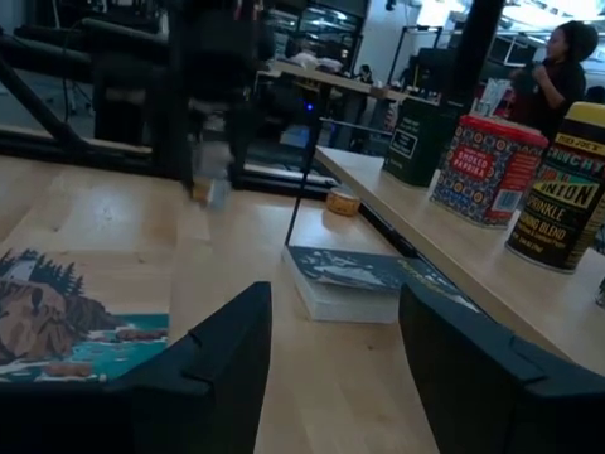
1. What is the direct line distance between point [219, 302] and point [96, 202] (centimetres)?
Around 26.8 centimetres
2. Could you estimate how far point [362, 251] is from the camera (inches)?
Around 24.5 inches
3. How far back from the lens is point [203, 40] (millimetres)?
Around 344 millimetres
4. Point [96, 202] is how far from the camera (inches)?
Around 21.8 inches
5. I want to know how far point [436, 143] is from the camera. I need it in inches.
Around 16.1 inches
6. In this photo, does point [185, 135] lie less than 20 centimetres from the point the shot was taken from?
No
